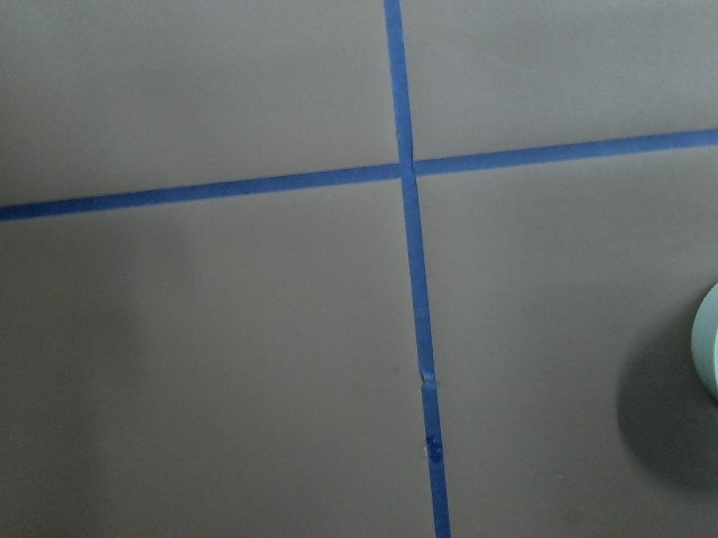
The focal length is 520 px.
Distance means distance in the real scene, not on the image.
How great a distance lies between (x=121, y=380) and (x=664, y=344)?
0.351 metres

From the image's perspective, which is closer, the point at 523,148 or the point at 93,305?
the point at 523,148

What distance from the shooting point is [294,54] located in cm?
32.9

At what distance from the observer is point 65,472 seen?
35.6 cm

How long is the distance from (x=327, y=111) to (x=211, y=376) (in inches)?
7.39

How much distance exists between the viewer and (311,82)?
0.329 m

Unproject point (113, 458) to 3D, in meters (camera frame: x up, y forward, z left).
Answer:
(-0.127, 0.353, 0.166)

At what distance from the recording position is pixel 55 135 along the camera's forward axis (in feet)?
1.125

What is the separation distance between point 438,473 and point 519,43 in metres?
0.276

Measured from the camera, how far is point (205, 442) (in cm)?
34.8

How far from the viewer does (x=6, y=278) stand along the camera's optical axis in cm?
35.1

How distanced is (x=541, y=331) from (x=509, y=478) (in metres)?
0.097

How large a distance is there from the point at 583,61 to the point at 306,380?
10.39 inches

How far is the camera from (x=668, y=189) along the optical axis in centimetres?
31.8

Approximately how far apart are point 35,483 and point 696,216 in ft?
1.533

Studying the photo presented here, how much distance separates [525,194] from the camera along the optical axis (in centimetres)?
32.4

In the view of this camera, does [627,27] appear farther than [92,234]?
No

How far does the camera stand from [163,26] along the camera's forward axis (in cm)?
33.4

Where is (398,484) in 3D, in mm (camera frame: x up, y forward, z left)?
(-139, 340, -26)

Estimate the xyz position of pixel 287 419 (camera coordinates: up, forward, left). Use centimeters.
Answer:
(-9.7, 34.3, 4.7)
